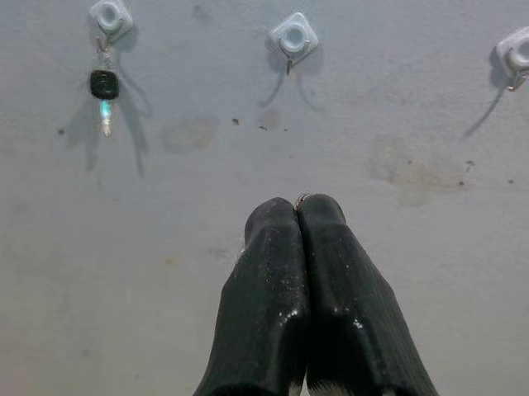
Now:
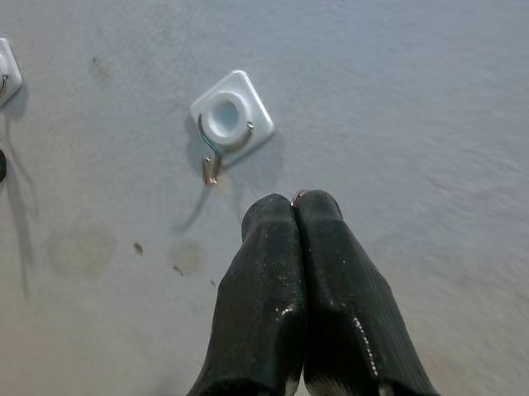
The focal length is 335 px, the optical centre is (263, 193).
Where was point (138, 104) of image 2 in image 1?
[232, 34]
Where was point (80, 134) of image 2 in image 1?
[187, 56]
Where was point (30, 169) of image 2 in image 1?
[141, 84]
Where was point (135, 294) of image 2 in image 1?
[235, 149]
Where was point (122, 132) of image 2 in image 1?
[221, 52]
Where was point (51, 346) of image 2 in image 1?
[167, 202]
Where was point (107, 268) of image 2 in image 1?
[212, 138]
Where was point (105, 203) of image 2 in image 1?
[209, 98]
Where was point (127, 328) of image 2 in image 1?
[229, 171]
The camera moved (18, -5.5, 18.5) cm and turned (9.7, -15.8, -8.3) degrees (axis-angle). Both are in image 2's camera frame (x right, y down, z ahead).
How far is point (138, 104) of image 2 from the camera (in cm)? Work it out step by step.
In image 1: (232, 34)
Lens distortion: small
Without the rotation = (232, 34) rotated by (-9.7, 15.8, 8.3) degrees = (343, 100)
Parallax in x = 343 − 138 = 205 px
Pixels from centre = 343 − 263 = 80 px
Depth = (focal length × move right − pixels from centre × move ahead) / parallax = (335 × 18 − 80 × 18.5) / 205 = (6030 − 1480) / 205 = 4550 / 205 = 22.2 cm
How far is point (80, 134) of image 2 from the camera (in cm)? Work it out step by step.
In image 1: (187, 56)
Lens distortion: small
Without the rotation = (187, 56) rotated by (-9.7, 15.8, 8.3) degrees = (297, 118)
Parallax in x = 297 − 80 = 217 px
Pixels from centre = 297 − 263 = 34 px
Depth = (focal length × move right − pixels from centre × move ahead) / parallax = (335 × 18 − 34 × 18.5) / 217 = (6030 − 629) / 217 = 5401 / 217 = 24.9 cm
